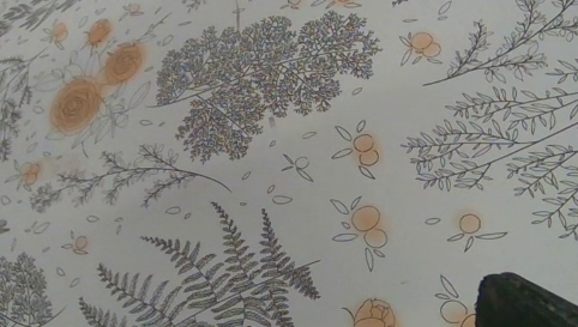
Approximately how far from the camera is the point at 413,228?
0.781ft

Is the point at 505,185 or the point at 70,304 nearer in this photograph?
the point at 505,185

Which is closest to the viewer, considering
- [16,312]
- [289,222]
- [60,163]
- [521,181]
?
[521,181]

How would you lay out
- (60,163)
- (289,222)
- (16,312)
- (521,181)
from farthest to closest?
(60,163) > (16,312) > (289,222) > (521,181)

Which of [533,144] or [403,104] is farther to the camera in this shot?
[403,104]

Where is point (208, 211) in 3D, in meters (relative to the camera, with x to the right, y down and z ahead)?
(-0.042, 0.024, 0.268)

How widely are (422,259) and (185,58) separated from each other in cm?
17.5

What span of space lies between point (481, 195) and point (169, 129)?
0.536ft

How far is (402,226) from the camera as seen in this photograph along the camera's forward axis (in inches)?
9.41

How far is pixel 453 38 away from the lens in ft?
0.86

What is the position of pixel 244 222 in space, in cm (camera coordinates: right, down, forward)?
(-2.3, 2.9, 26.0)

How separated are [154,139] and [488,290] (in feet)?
0.75

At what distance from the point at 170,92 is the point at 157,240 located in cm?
8.8

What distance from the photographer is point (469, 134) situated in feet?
0.81

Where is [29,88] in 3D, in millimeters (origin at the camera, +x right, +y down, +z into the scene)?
(-181, -52, 338)

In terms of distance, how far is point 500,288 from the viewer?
0.310 ft

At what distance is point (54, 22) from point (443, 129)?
0.28m

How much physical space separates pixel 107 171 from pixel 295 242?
0.12 meters

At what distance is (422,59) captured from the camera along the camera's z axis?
0.27 m

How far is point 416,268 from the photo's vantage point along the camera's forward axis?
0.23 meters

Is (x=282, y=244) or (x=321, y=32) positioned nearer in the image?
(x=282, y=244)

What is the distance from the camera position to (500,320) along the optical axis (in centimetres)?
9.5

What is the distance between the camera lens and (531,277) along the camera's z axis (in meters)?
0.22
